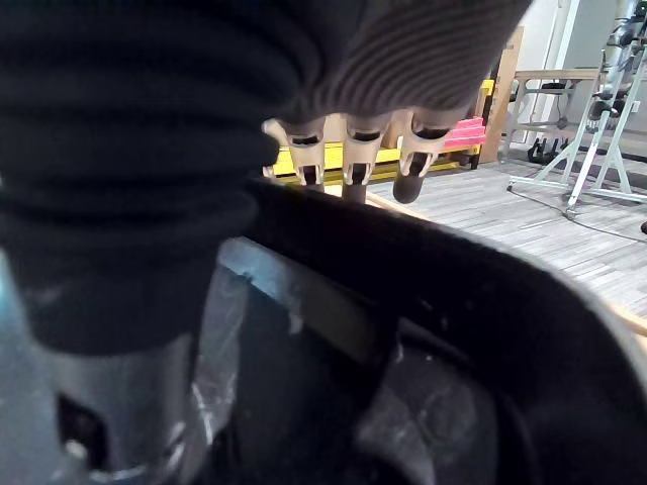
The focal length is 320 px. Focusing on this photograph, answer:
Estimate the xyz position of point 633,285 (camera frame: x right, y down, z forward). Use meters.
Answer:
(1.071, 0.084, 1.038)

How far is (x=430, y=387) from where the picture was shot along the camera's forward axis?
11.8 centimetres

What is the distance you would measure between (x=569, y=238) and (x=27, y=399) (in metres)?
1.669

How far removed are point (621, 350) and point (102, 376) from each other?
11.2cm

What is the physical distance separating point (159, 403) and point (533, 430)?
0.369ft

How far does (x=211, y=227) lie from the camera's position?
6.5 cm

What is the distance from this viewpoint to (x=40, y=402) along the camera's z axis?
0.120 m

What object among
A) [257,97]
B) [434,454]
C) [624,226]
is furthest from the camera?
[624,226]

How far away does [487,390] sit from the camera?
4.37 inches

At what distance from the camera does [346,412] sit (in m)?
0.120

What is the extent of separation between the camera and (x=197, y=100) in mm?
51

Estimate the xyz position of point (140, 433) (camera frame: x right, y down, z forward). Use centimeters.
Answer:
(-3.4, 3.5, 6.5)

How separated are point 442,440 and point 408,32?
121 mm

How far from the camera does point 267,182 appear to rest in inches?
5.73

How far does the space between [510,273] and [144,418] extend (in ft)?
0.354

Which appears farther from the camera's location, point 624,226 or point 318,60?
point 624,226

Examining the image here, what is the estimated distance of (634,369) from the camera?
0.228 ft

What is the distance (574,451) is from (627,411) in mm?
25

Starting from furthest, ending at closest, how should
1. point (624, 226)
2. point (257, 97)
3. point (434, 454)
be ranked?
point (624, 226) → point (434, 454) → point (257, 97)

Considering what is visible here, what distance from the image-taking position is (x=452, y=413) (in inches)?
4.43

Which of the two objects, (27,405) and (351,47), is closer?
(351,47)

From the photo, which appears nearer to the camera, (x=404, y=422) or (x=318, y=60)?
(x=318, y=60)

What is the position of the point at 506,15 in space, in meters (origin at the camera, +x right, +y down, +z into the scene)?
(0.040, -0.049, 0.064)
